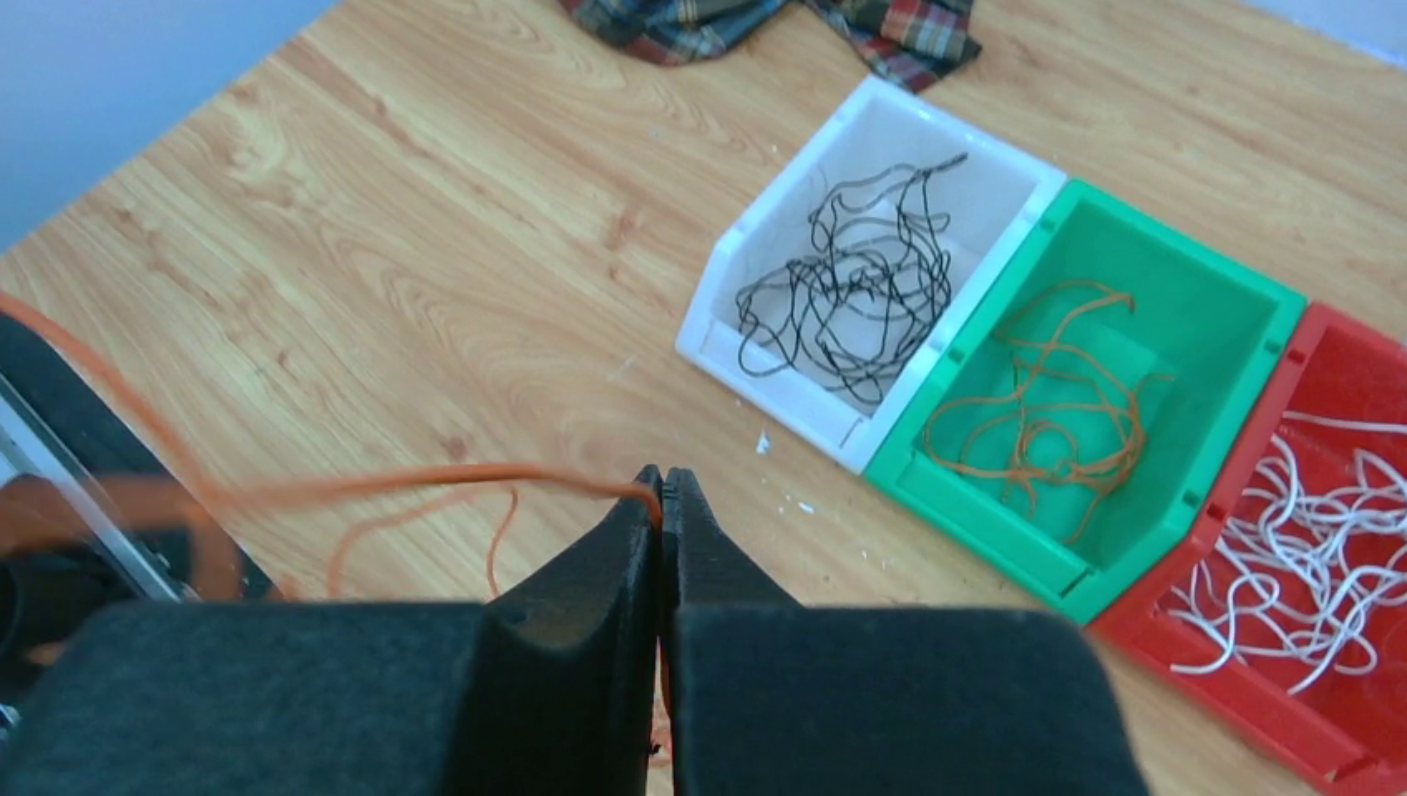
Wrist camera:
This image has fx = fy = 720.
Between the red tray at (1331,728) and the green tray at (1203,332), the greater distance from the camera belongs to the green tray.
The real-world width of the white bin is close to 11.7 centimeters.
